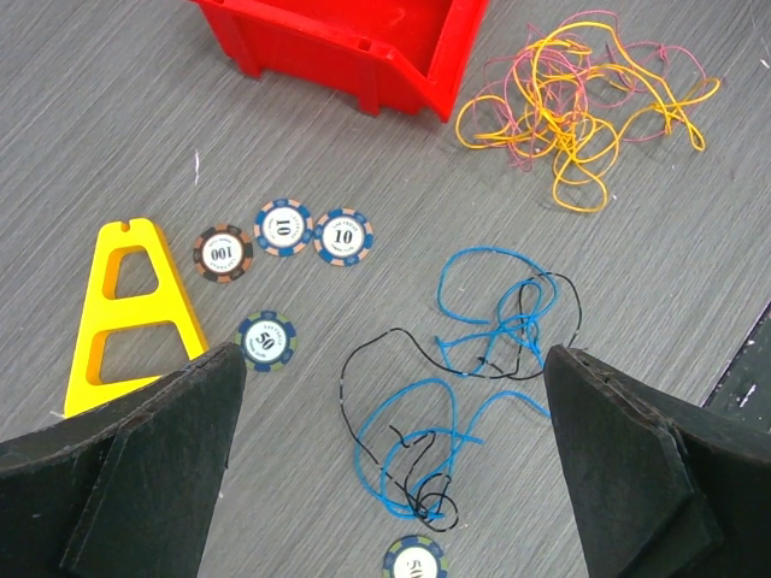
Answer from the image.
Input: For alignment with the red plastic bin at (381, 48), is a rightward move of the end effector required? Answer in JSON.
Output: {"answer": false}
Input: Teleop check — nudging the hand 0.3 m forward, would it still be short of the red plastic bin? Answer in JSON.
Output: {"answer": false}
